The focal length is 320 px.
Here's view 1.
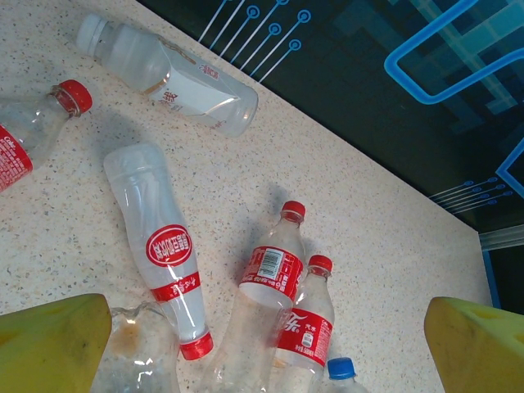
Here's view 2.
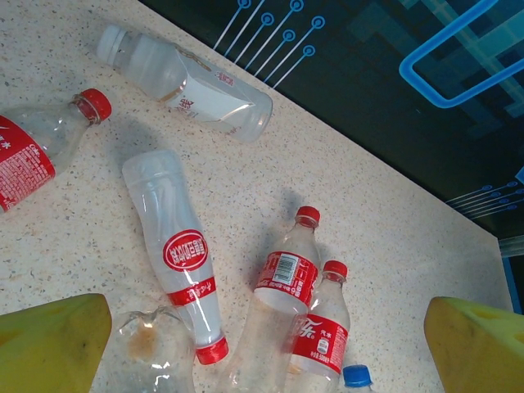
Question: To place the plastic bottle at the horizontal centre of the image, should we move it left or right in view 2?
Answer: right

